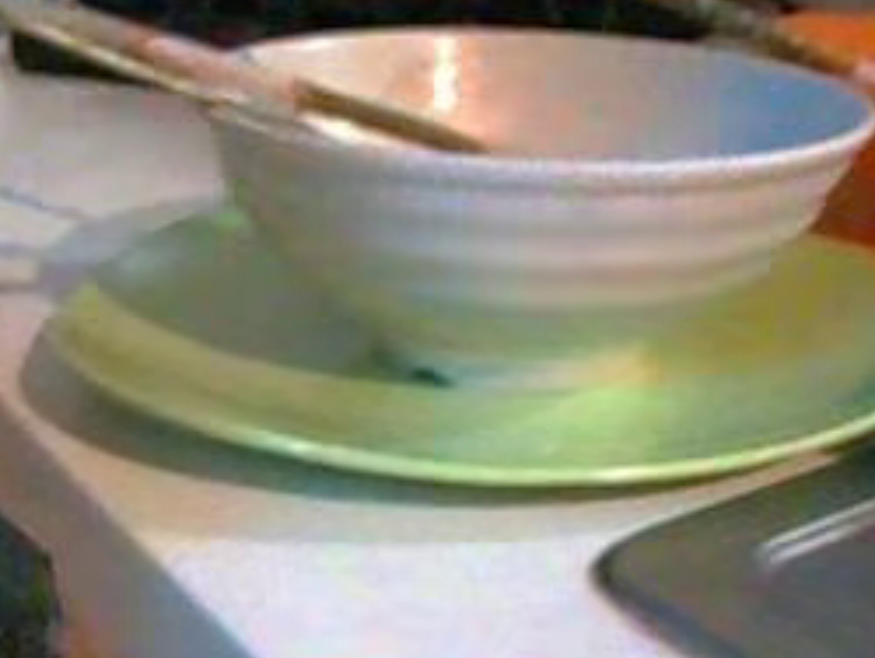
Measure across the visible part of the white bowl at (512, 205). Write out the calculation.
Real size ≈ 12.4 cm
Opposite edges: (233, 194), (813, 218)
Size in pixels = √((813 − 233)² + (218 − 194)²) = 580 px
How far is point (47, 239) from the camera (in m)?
0.450
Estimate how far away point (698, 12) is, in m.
0.408
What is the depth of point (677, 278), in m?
0.286
